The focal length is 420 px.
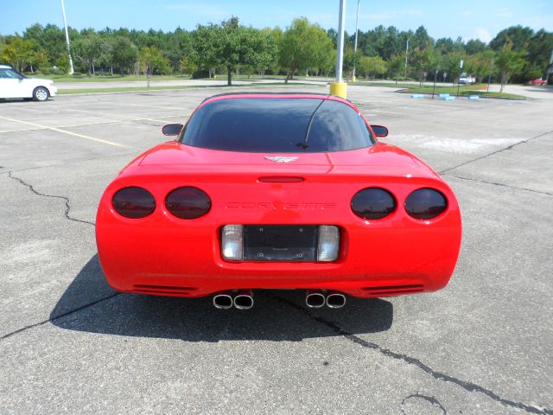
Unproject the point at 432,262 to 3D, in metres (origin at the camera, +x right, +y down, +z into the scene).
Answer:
(0.84, 0.30, 2.25)

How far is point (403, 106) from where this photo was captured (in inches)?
846

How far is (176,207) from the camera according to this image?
2150mm

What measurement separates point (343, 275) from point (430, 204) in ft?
1.97

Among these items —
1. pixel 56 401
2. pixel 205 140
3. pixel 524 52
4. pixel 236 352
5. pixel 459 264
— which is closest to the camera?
pixel 56 401

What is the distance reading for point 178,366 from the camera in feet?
7.45

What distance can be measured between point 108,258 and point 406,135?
10.5 meters

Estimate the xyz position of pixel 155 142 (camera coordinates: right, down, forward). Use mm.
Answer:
(-2792, -1500, 9570)

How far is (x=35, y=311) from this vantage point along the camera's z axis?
278cm

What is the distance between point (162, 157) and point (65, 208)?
119 inches

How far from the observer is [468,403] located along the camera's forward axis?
6.66 feet

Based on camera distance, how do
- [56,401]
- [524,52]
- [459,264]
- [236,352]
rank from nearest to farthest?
1. [56,401]
2. [236,352]
3. [459,264]
4. [524,52]

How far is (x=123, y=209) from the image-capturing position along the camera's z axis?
86.2 inches

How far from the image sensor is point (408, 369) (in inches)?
89.7

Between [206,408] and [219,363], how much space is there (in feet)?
1.07

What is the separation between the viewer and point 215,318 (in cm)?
272

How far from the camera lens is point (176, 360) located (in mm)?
2318

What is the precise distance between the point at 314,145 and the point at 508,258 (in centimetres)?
230

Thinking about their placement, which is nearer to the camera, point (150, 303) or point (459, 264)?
point (150, 303)

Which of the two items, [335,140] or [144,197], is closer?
[144,197]

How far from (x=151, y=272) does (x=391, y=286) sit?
4.29 feet

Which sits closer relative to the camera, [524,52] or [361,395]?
[361,395]

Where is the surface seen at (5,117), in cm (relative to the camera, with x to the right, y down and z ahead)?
(-920, -307, 1414)
